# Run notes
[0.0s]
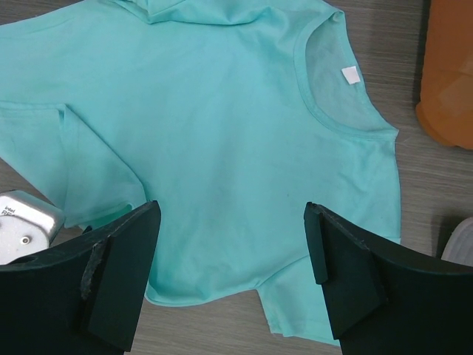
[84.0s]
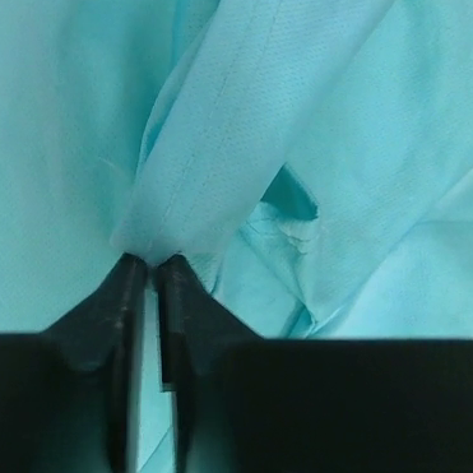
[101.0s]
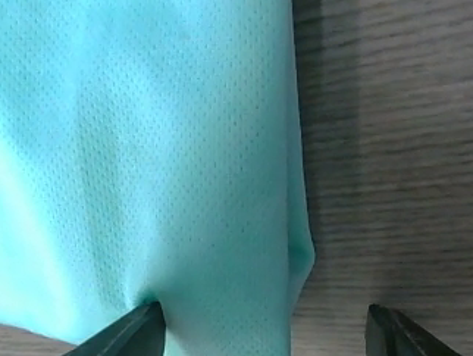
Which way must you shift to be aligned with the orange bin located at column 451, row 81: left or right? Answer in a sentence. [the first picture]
I'd say right.
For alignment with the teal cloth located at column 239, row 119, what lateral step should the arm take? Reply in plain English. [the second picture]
24 mm to the right to line up with the teal cloth located at column 239, row 119.
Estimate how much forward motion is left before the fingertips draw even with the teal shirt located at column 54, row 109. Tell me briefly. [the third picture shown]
Approx. 32 mm.
